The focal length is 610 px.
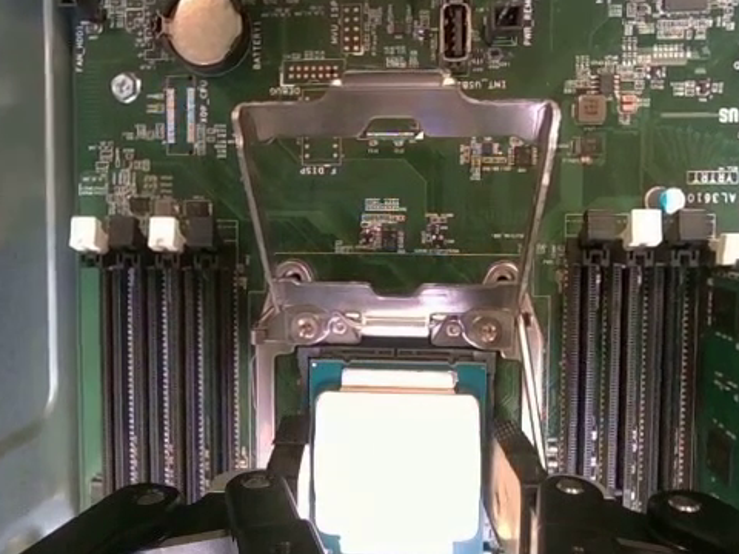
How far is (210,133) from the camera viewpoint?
161 millimetres

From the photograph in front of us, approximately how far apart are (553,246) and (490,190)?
0.022 metres

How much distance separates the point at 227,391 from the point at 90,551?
7.8cm

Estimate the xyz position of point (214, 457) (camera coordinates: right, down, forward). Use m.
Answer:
(-0.042, 0.049, 0.166)

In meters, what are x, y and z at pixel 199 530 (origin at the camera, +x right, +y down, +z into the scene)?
(-0.028, 0.042, 0.101)

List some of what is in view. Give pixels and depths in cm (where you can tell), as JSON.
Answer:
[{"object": "cpu cover", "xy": [394, 111]}, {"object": "coin battery", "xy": [205, 26], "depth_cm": 15.4}]

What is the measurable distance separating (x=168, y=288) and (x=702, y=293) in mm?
136

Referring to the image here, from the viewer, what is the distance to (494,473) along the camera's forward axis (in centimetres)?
15.1

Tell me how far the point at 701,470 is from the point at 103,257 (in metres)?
0.160

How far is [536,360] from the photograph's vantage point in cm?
15.9

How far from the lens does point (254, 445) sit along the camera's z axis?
0.165 metres

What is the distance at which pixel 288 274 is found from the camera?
162 millimetres

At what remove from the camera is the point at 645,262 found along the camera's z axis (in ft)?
0.487

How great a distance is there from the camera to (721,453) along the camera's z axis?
5.65 inches

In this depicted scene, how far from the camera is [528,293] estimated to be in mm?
159
